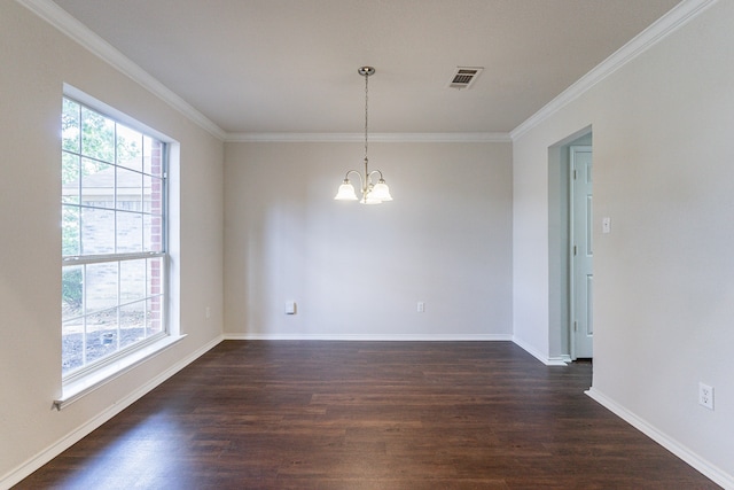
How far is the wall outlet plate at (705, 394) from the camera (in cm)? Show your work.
Endpoints: (706, 384), (706, 407)
Real size ≈ 12.7 cm
Apparent size = 407 - 384 = 23 px
Focal length ≈ 330 px
Depth = focal length · real size / apparent size = 330 · 12.7 / 23 = 182.2 cm
